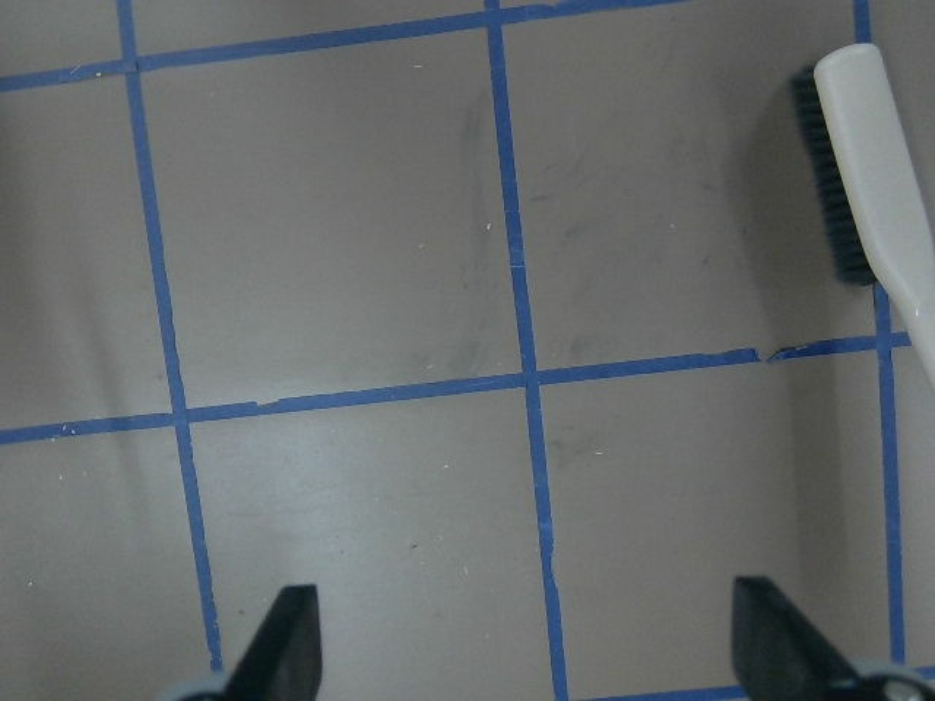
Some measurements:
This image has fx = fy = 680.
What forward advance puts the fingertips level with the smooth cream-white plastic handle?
It's 25.5 cm.
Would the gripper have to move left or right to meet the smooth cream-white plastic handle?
My answer: right.
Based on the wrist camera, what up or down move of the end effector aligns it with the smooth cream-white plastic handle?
About 14.3 cm up.
